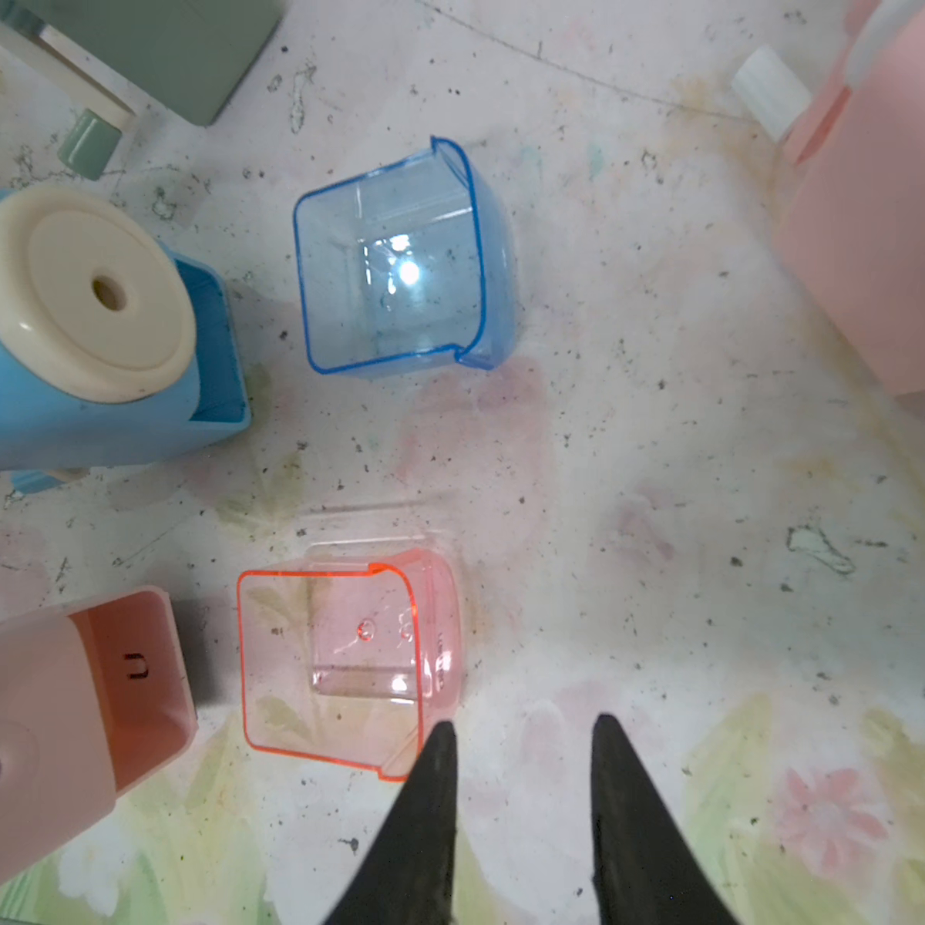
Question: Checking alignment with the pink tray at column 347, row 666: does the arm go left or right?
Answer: left

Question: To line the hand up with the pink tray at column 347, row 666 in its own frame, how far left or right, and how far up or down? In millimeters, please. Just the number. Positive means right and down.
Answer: (-61, 54)

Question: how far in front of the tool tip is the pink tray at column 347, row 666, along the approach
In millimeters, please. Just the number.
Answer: 67

